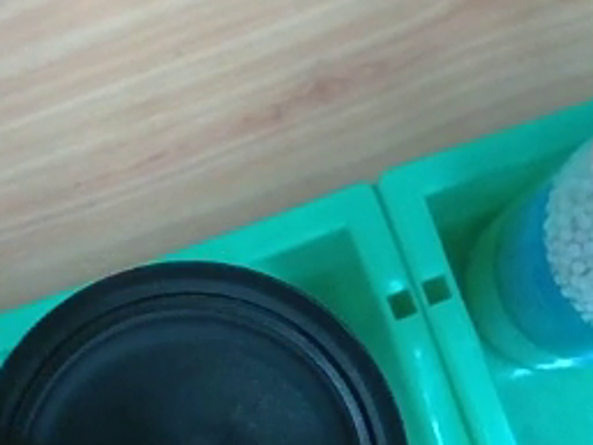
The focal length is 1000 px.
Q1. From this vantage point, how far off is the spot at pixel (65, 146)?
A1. 35.2 centimeters

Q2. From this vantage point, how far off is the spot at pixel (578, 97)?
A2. 36.4 centimeters

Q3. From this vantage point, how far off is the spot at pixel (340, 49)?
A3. 36.3 centimeters

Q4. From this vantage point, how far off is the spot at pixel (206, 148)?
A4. 35.4 centimeters

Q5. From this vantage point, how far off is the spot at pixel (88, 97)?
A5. 35.5 centimeters

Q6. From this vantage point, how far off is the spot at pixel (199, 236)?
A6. 34.8 centimeters

